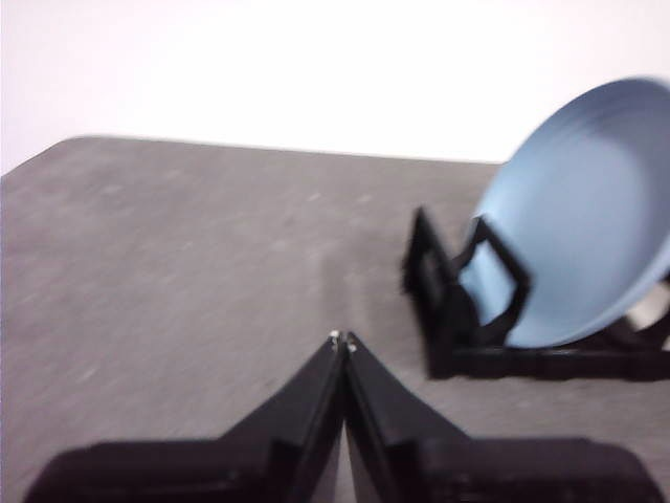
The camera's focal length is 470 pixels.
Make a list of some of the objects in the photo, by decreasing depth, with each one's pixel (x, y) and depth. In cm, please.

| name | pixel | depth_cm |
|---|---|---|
| light blue plate | [584, 202] | 35.8 |
| black dish rack | [456, 343] | 32.6 |

